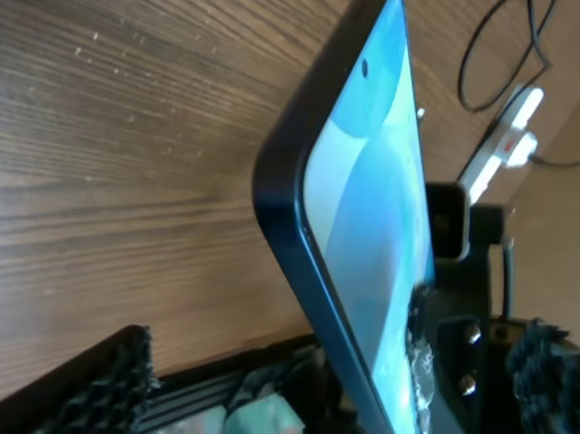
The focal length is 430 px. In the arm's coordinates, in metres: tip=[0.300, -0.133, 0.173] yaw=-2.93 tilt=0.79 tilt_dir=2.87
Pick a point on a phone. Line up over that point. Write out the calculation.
Phone: pixel (360, 211)
Spot straight below the gripper: (318, 349)
Gap right in the picture ~ 0.014 m
Gap up in the picture ~ 0.032 m
Picture right, in the arm's axes = (cos(yaw), sin(yaw)) = (cos(-2.93), sin(-2.93)) = (-0.978, -0.210)
Picture up, in the arm's axes = (-sin(yaw), cos(yaw)) = (0.210, -0.978)
Move = gap right * picture right + gap up * picture up = 0.014 * (-0.978, -0.210) + 0.032 * (0.210, -0.978) = (-0.007, -0.034) m
Target = tip + move = (0.300, -0.133) + (-0.007, -0.034) = (0.293, -0.167) m
Length of the move = sqrt((-0.007)**2 + (-0.034)**2) = 0.035 m
Lined up before moving (within 0.02 m)? 0.035 >= 0.02, so no
